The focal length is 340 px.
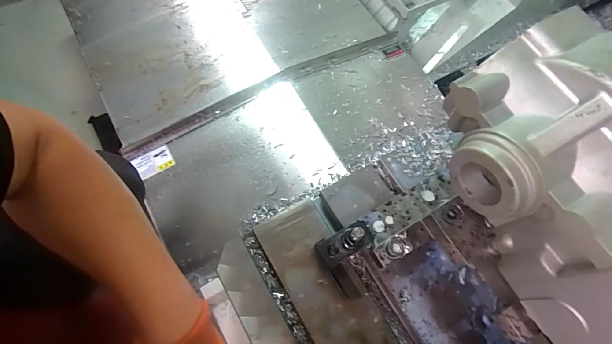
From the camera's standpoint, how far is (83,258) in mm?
326

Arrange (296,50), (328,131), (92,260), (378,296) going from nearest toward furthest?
(92,260)
(378,296)
(328,131)
(296,50)

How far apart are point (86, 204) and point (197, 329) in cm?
16.2

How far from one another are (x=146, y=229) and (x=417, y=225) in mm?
318

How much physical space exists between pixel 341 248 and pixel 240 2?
74.2 centimetres

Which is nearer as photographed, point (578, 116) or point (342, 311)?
point (578, 116)

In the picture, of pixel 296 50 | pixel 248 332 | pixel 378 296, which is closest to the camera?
pixel 248 332

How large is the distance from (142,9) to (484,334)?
1.05 metres

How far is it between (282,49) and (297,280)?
0.59 m

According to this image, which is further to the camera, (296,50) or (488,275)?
(296,50)

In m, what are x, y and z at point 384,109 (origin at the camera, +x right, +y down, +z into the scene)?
(0.188, -0.149, 0.817)

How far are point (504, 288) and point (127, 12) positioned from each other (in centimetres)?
104.1

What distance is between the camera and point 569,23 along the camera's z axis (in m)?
0.30

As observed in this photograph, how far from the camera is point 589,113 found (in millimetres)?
263

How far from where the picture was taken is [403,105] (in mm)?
834

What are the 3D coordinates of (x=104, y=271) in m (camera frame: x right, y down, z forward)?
(-0.193, 0.095, 0.328)

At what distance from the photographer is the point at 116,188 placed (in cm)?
34.6

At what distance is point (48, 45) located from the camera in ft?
4.30

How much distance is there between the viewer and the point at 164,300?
13.21 inches

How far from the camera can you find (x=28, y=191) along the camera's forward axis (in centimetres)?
31.3

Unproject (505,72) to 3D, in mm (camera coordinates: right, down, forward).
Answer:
(175, -87, 301)

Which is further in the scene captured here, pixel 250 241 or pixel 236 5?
pixel 236 5

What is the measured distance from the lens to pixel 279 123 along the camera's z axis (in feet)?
2.52
